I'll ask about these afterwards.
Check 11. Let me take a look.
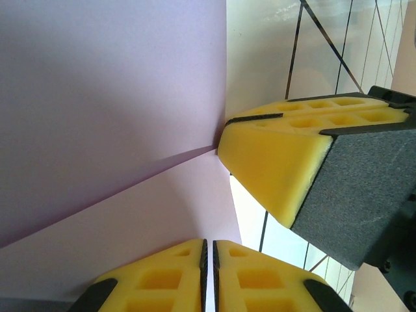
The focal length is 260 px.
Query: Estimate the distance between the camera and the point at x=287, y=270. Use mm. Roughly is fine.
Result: 68 mm.
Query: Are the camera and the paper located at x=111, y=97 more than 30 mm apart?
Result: Yes.
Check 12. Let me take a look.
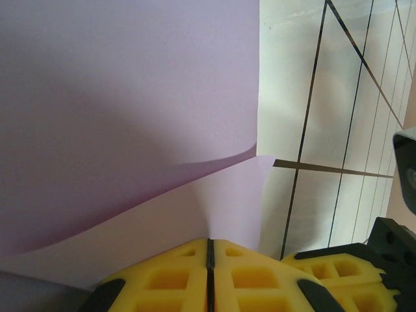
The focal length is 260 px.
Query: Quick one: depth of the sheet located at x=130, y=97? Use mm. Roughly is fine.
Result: 67 mm.
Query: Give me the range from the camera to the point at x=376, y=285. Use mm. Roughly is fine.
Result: 110 mm.
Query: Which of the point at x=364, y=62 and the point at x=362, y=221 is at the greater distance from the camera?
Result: The point at x=362, y=221.
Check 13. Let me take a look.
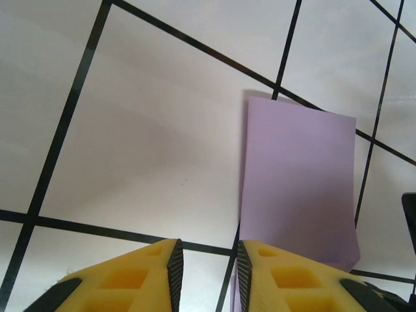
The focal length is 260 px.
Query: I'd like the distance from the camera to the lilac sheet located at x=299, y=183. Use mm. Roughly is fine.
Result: 164 mm.
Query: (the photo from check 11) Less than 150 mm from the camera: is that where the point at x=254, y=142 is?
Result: Yes.
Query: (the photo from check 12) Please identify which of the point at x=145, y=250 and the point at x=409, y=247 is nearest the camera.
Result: The point at x=145, y=250.
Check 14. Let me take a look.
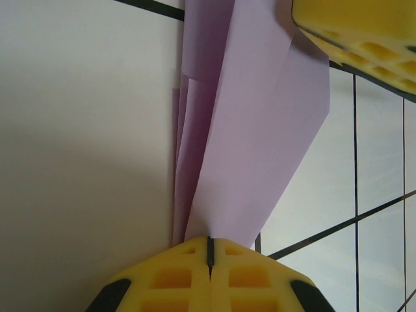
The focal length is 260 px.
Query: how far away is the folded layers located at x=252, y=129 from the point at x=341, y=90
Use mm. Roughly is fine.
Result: 87 mm.
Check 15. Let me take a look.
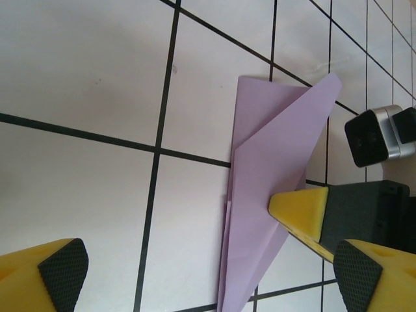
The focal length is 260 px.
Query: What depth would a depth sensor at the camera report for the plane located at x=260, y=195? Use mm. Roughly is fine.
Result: 208 mm.
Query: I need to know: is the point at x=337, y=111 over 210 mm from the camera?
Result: Yes.
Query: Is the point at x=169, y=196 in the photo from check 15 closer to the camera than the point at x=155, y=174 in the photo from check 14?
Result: No.
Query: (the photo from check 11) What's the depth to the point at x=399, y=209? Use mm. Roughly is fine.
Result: 84 mm.
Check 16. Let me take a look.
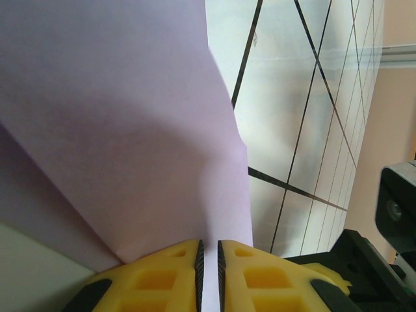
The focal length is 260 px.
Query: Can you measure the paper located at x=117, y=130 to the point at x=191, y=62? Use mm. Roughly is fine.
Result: 35 mm.
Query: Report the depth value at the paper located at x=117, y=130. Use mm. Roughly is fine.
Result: 65 mm.
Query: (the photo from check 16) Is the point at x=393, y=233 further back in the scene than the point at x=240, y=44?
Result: Yes.
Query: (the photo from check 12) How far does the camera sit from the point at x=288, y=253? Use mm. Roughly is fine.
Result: 165 mm.
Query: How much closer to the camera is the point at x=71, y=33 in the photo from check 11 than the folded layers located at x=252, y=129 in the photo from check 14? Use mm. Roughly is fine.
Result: 52 mm.
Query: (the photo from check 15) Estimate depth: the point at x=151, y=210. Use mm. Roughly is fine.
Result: 155 mm.
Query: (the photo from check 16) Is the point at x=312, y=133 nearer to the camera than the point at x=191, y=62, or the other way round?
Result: The point at x=191, y=62.
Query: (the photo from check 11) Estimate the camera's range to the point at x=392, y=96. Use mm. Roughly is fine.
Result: 125 mm.
